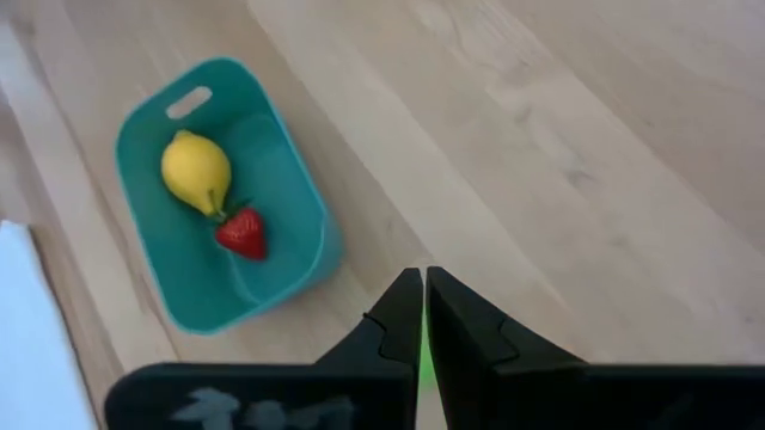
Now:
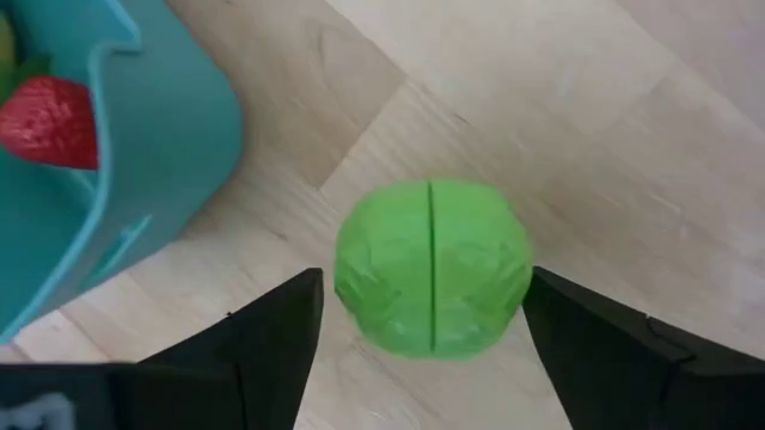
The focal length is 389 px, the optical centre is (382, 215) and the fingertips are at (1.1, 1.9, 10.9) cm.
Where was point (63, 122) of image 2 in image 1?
[253, 232]
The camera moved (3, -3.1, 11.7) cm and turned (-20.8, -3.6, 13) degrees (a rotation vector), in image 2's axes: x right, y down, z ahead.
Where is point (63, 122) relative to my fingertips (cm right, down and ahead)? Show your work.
In image 1: (253, 232)
Lens distortion: small
Without the rotation = (253, 232) rotated by (20.8, 3.6, -13) degrees = (266, 116)
Shift in x = 266 - 63 = 203 px
Pixels from centre = 266 - 382 = -116 px
Depth = (focal length × move right - pixels from centre × move ahead) / shift = (389 × 3 - (-116) × 11.7) / 203 = (1167 - (-1357.2)) / 203 = 2524.2 / 203 = 12.4 cm
Right of the camera = (x - centre x) × depth / focal length = (63 - 382) × 12.4 / 389 = -10.2 cm
Down from the camera = (y - centre y) × depth / focal length = (122 - 215) × 12.4 / 389 = -3.0 cm
From the fingertips = (right, down, depth) - fingertips = (-10.2, -3.0, 12.4) - (1.1, 1.9, 10.9) = (-11.3, -4.9, 1.5) cm
If I closed now, would that point be between the fingertips? no
